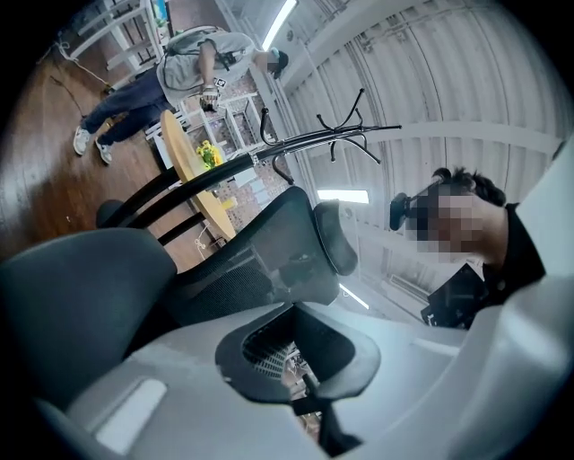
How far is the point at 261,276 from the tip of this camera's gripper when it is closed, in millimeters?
279

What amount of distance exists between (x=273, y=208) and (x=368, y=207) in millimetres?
2352

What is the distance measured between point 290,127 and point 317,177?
1.197 metres

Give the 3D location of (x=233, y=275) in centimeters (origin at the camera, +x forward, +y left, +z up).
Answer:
(31.5, 14.2, -10.6)

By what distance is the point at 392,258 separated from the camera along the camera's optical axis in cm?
211.4

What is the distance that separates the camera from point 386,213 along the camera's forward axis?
1.939 meters

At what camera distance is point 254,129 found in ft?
7.207

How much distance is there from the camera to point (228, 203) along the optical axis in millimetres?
1019

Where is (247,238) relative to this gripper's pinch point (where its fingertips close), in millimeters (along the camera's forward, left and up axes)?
(223, 116, 39)

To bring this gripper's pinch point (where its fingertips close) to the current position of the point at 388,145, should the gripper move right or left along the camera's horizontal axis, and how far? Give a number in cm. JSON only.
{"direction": "right", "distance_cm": 129.0}

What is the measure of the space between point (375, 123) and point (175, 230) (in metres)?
2.452

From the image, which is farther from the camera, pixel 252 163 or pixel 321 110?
pixel 321 110

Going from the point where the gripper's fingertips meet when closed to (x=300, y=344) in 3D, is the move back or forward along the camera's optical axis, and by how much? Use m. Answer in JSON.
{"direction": "back", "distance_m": 0.024}

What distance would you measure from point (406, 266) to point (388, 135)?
6.737 feet

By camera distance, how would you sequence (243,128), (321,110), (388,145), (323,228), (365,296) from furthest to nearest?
(365,296)
(243,128)
(321,110)
(388,145)
(323,228)

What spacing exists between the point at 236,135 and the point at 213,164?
1.926m

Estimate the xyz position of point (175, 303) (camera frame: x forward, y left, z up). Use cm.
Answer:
(25.9, 29.3, -17.9)

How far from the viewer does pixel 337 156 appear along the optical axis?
1997mm

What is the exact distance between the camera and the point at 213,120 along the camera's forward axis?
188.0cm

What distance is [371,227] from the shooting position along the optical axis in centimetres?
230.8

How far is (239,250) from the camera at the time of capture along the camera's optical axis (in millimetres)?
320

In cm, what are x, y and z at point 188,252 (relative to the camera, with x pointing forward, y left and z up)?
(141.7, 124.2, -23.5)

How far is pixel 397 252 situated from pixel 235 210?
2.988 metres

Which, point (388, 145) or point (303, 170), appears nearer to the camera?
point (388, 145)

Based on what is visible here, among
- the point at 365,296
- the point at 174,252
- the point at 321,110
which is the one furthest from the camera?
the point at 365,296

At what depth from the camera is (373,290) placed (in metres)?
2.718

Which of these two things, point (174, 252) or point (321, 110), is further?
point (321, 110)
